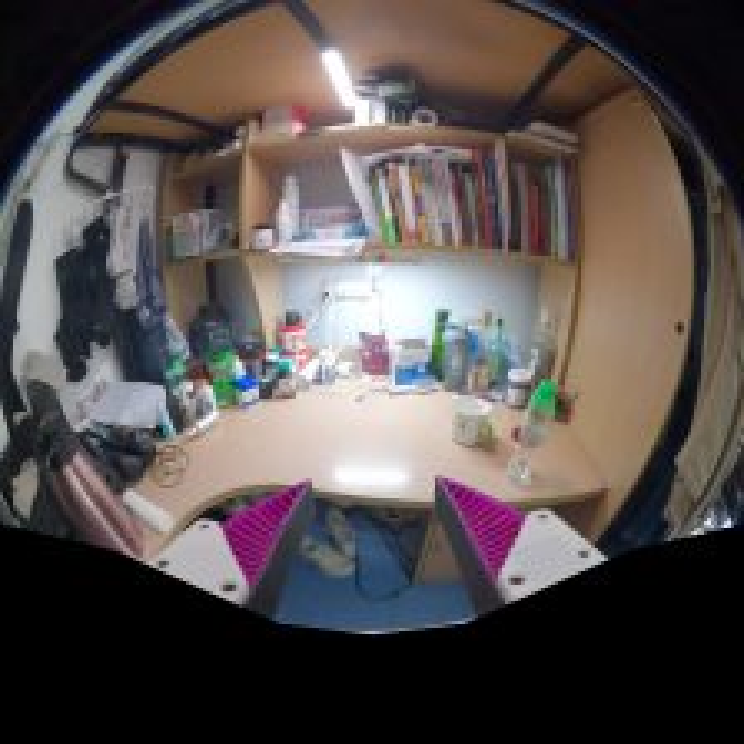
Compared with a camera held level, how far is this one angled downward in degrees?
23°.
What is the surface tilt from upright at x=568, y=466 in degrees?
90°.
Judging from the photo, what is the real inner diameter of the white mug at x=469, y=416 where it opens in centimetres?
9.0 cm.
